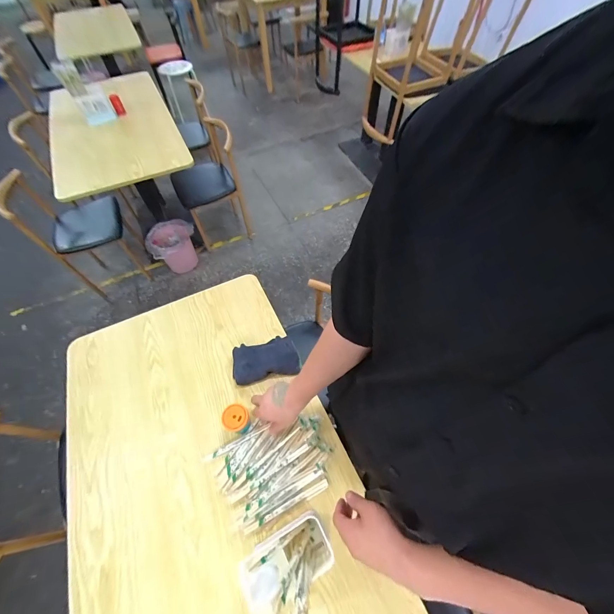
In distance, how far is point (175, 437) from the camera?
652 mm

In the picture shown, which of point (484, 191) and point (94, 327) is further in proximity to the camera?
point (94, 327)

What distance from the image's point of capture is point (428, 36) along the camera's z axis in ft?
5.063

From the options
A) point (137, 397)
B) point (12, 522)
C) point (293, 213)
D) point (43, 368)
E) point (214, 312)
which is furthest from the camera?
point (293, 213)

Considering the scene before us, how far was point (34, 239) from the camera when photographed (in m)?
1.289

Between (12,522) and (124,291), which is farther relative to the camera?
(124,291)

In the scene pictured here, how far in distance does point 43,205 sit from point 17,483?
49.02 inches

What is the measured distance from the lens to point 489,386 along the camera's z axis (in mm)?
231

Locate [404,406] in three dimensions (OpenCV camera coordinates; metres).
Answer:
(0.113, 0.115, 0.326)

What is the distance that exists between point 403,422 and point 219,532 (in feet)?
1.587

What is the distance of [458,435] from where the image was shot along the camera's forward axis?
27.5 cm

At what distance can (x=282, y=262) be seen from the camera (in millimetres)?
1838

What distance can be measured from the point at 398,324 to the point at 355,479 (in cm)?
48.9

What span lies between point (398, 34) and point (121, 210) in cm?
194.0

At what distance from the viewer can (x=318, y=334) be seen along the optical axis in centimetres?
115.2

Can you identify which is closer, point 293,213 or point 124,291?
point 124,291

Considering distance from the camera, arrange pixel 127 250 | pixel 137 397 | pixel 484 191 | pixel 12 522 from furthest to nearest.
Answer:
pixel 127 250 > pixel 12 522 > pixel 137 397 > pixel 484 191

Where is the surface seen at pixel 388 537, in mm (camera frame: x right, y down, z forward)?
(109, 307, 375)

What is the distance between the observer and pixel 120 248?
169.6 centimetres

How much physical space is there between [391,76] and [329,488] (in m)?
2.048

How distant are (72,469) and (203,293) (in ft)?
1.740

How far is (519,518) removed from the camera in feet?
0.799

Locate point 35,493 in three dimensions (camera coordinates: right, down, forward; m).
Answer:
(-1.140, 0.783, 1.185)
